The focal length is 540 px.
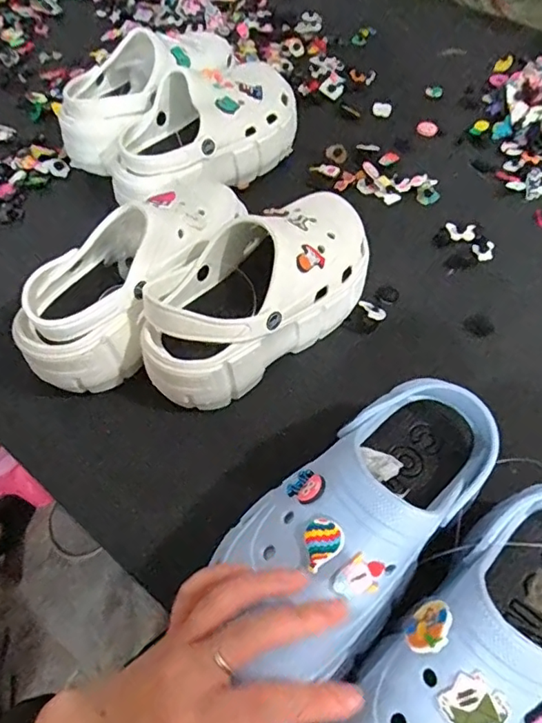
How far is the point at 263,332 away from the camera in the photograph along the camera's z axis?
1.412 feet

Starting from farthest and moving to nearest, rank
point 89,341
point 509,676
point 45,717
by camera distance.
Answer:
point 89,341, point 45,717, point 509,676

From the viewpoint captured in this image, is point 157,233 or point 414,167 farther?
point 414,167

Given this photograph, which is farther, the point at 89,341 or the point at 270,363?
the point at 270,363

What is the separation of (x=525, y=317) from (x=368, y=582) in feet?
1.144

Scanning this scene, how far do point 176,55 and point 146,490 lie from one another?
1.622 feet

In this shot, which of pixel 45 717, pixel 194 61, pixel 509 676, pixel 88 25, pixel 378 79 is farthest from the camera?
pixel 88 25

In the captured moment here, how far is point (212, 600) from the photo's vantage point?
0.285 meters

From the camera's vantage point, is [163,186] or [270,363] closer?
[270,363]

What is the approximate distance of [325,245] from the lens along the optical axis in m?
0.474

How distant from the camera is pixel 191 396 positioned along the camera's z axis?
1.434 feet

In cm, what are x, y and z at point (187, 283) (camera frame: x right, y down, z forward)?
(-7.2, -6.7, 46.0)

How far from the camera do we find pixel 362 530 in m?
0.303

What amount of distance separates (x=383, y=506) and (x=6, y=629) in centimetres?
108.2

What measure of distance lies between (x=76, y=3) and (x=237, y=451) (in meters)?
0.888

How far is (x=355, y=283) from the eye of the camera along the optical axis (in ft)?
1.629

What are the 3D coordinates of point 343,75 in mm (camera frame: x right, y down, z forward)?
(106, -420, 793)

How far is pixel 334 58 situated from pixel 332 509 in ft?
2.439

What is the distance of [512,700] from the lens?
0.858 ft

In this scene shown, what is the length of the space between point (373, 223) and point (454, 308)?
141mm

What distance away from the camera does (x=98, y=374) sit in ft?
1.474

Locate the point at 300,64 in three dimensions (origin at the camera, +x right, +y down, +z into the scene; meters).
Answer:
(0.044, -0.444, 0.806)

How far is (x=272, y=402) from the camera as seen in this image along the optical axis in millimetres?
470
